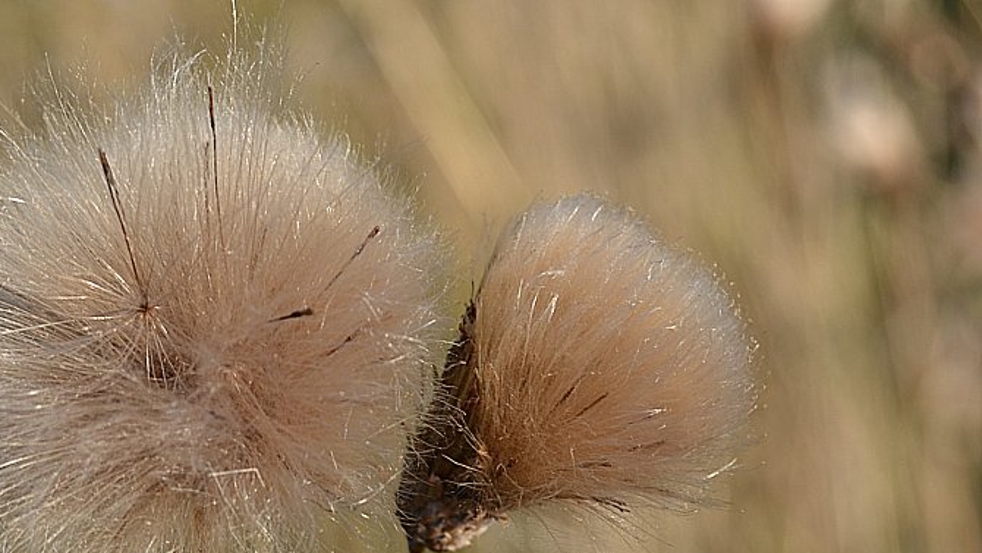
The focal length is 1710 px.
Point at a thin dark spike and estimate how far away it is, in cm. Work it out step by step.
Pixel: (214, 163)
Edges: (210, 84), (222, 248)
Size in pixels = sqrt((222 - 210)^2 + (248 - 84)^2) = 164 px
Real size: about 1.1 cm
Distance = focal length * real size / size in pixels = 1710 * 1.1 / 164 = 11.5 cm
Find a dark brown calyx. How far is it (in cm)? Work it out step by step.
Pixel: (446, 462)
Edges: (437, 550), (469, 304)
Size in pixels = sqrt((469 - 437)^2 + (550 - 304)^2) = 248 px
Real size: about 1.7 cm
Distance = focal length * real size / size in pixels = 1710 * 1.7 / 248 = 11.7 cm
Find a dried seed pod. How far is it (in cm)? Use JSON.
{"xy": [160, 343], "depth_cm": 11.5}
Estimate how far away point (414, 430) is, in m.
0.117
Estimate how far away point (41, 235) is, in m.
0.120
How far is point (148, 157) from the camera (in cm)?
12.0
